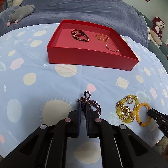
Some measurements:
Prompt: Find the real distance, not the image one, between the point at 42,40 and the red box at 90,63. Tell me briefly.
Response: 20.0 cm

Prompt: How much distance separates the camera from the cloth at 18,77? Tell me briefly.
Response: About 14.0 cm.

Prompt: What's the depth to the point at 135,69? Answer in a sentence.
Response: The point at 135,69 sits about 23.8 cm away.

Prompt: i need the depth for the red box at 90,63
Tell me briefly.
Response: Close to 18.9 cm.

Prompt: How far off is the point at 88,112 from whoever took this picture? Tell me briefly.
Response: Looks like 8.9 cm.

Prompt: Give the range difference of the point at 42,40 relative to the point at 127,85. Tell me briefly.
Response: By about 3.6 cm.

